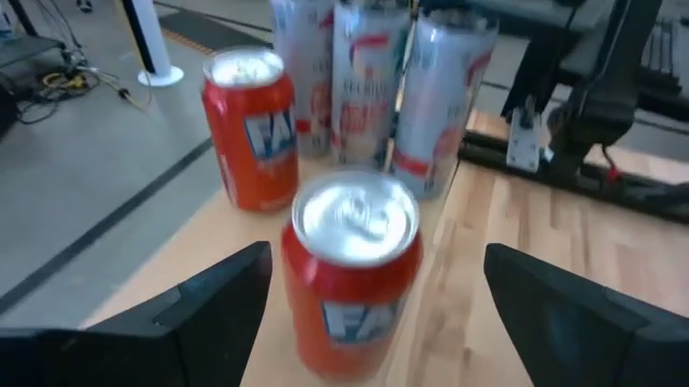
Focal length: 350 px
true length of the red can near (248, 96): 12 centimetres
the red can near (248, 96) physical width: 6 centimetres
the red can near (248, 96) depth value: 22 centimetres
